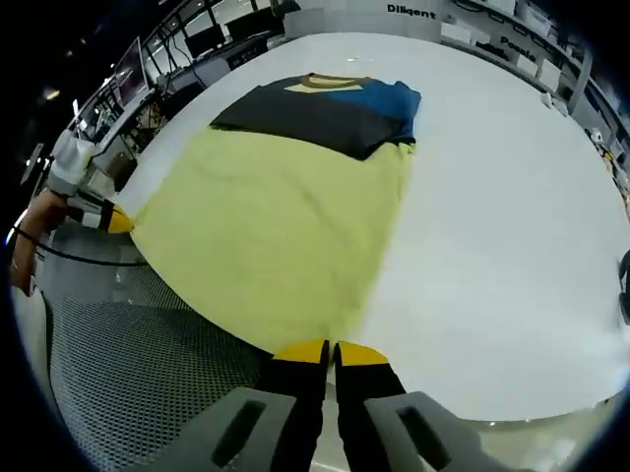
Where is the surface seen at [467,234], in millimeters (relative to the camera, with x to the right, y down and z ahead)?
(126, -11, 157)

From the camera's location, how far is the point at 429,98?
0.822 ft

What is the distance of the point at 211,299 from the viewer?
15.4 cm

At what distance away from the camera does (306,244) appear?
173 mm

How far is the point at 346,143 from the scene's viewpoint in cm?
21.7

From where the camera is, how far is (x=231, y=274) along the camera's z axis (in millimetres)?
163

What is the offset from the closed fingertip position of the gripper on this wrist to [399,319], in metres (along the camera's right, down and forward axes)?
(0.042, -0.001, 0.013)

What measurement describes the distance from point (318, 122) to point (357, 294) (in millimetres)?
222

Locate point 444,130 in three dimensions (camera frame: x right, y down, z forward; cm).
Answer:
(15.7, -15.5, 21.4)

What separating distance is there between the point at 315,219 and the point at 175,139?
16.58 inches

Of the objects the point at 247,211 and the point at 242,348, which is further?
the point at 247,211

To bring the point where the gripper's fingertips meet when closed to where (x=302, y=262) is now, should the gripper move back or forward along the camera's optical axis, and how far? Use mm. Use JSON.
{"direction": "forward", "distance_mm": 38}

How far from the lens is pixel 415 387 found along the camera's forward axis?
0.384 ft

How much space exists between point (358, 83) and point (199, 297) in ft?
1.297

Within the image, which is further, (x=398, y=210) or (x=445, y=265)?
(x=398, y=210)

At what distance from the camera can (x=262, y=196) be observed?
7.98 inches

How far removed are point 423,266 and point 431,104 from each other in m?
0.272

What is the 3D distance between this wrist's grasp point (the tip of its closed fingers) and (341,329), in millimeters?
12

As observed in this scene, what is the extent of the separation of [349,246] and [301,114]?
216 mm

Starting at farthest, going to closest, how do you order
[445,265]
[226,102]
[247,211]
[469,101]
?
1. [226,102]
2. [469,101]
3. [247,211]
4. [445,265]

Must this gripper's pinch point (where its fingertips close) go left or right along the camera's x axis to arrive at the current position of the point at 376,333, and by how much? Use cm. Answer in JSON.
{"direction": "right", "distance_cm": 2.5}

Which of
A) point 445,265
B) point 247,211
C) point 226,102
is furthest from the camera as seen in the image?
point 226,102

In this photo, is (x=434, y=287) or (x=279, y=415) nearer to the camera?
(x=279, y=415)

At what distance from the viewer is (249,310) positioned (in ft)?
0.479

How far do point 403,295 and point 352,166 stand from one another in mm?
135

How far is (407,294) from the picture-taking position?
0.147m

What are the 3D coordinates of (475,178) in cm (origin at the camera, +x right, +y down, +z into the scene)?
(16.5, -7.5, 17.9)
